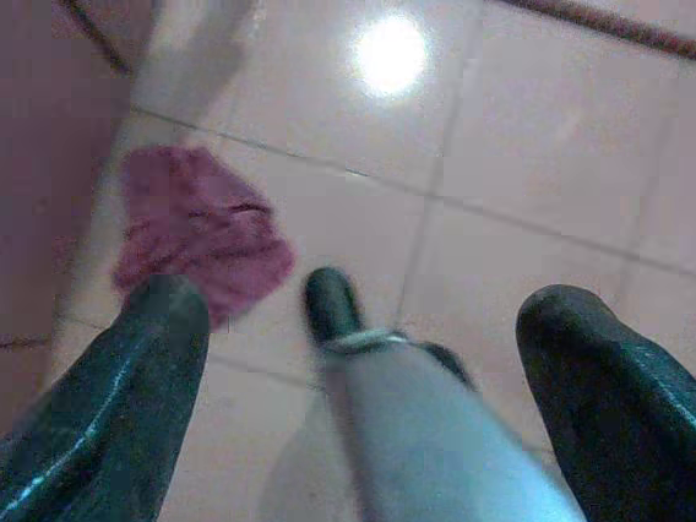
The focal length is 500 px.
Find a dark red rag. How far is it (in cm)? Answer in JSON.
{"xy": [197, 226], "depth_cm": 65.8}
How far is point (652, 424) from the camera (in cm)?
6.2
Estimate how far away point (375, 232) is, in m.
0.676
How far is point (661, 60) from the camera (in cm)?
68.0
